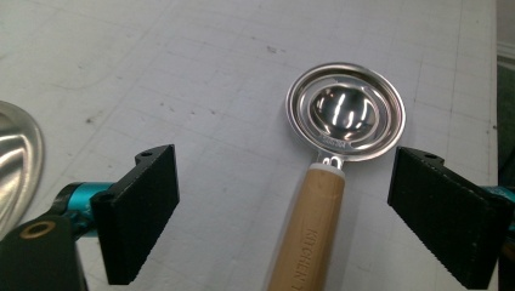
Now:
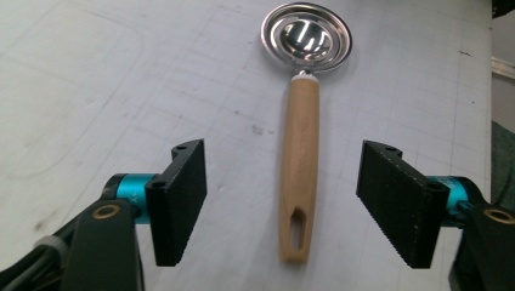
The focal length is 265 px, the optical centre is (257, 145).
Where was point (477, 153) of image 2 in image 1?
[482, 61]
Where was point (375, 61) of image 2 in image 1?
out of view
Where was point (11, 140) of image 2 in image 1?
[67, 65]
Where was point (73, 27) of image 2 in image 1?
out of view
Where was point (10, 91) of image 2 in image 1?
[67, 33]
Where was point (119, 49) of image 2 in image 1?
[153, 0]
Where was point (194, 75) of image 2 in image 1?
[216, 15]
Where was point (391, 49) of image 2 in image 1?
out of view
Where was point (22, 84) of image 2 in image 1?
[76, 27]
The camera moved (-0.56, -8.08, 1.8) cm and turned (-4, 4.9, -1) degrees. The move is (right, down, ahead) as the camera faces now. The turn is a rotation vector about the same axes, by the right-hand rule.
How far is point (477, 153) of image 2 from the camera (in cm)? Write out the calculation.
Same point in image 1: (482, 61)
Lens distortion: small
Without the rotation = (482, 61) rotated by (4, -4.9, 1) degrees = (452, 50)
Shift in y = 50 - 153 = -103 px
Pixels from centre = 50 - 145 = -95 px
Depth = (focal length × move down - pixels from centre × move ahead) / shift = (265 × (-8.08) - (-95) × 1.8) / (-103) = (-2141.2 - (-171)) / (-103) = -1970.2 / (-103) = 19.1 cm
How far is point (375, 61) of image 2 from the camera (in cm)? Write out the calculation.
Same point in image 1: out of view, so can't triangulate
Depth ≈ 22.2 cm
